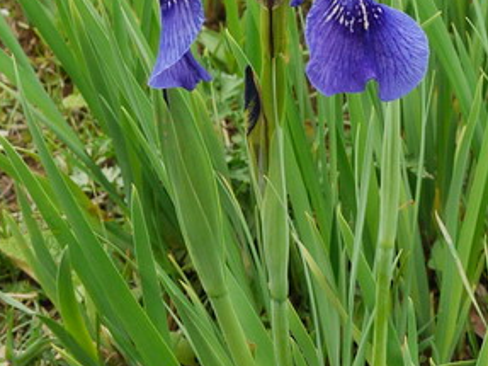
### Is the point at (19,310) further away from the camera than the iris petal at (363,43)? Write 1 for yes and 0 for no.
1

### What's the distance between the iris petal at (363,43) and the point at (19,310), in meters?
Somewhere around 0.287 meters.

